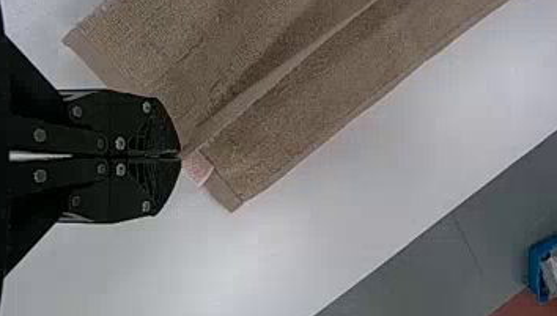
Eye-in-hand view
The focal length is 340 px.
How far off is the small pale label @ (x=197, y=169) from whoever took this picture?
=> 28.5 cm.
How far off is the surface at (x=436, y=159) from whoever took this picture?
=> 33.4 cm.
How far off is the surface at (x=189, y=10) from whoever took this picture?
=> 25.0 cm.
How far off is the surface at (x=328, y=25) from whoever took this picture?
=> 26.9 cm.
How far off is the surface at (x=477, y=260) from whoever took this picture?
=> 156.9 cm.
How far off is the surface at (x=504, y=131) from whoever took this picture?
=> 33.9 cm.
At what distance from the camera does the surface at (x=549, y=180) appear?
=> 150.3 cm.
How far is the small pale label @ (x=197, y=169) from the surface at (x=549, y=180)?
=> 179.6 cm.
